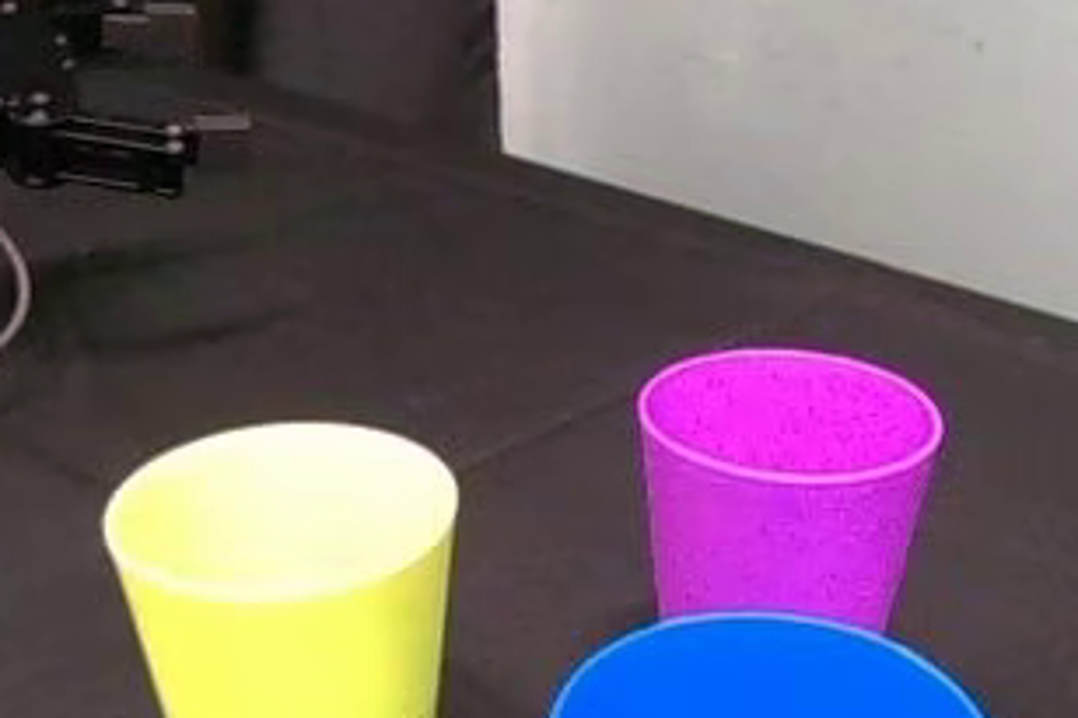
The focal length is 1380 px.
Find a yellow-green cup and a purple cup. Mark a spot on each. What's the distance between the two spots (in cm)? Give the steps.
Yellow-green cup: at (278, 548), depth ≈ 28.3 cm
Purple cup: at (824, 537), depth ≈ 27.5 cm
Gap across the image ≈ 11.0 cm
Depth gap = 28.3 - 27.5 = 0.8 cm
Total distance = √(gap across the image² + depth gap²) = √(11.0² + 0.8²) = 11.0 cm
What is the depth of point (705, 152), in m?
1.01
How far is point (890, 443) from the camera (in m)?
0.31
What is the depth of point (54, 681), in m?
0.34
